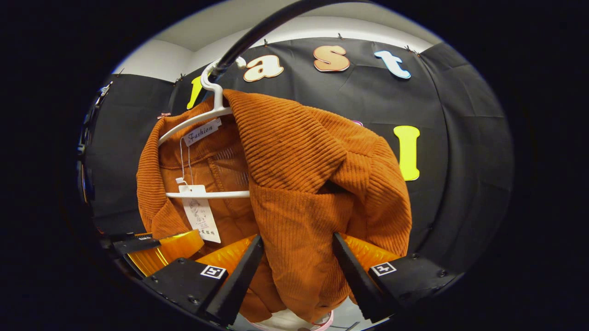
Question: Tell me how far it is between the spot at <294, 72> and the paper tag at pixel <199, 216>. Answer in mm.
Answer: 783 millimetres

Question: Between the paper tag at pixel <199, 216> and the spot at <197, 94>, which is further from where the shot was taken?
Answer: the spot at <197, 94>

Question: dist the spot at <197, 94> to the spot at <192, 88>, in mm?
Answer: 120 millimetres

Question: Pick the nearer of the spot at <415, 172> and the spot at <269, 170>.
Answer: the spot at <269, 170>

Question: please estimate depth for the spot at <192, 88>
Answer in mm.
Answer: 665 millimetres

Question: how far the spot at <366, 80> from the spot at <269, 170>
Answer in mm.
Answer: 765 millimetres

